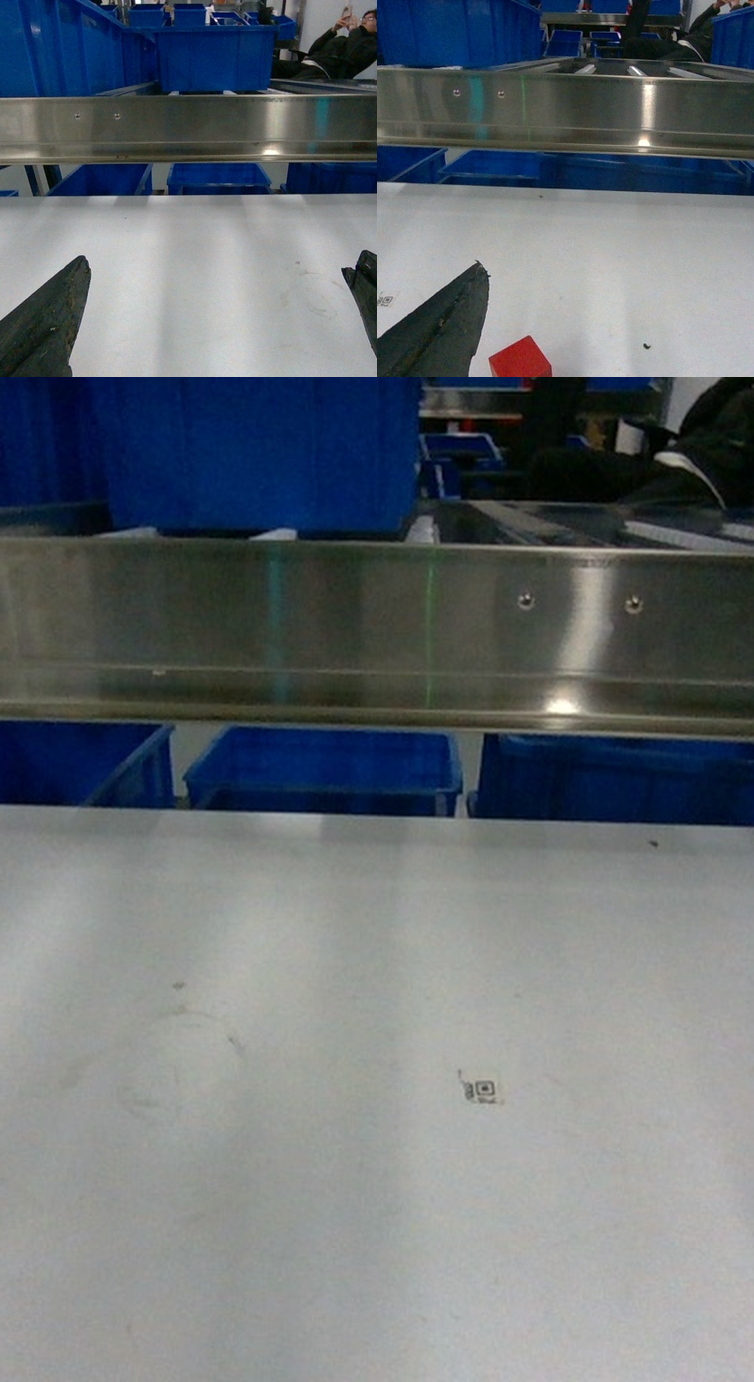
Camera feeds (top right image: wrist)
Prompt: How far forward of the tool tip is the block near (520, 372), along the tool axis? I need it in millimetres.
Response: 86 millimetres

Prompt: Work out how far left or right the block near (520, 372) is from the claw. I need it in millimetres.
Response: left 72 millimetres

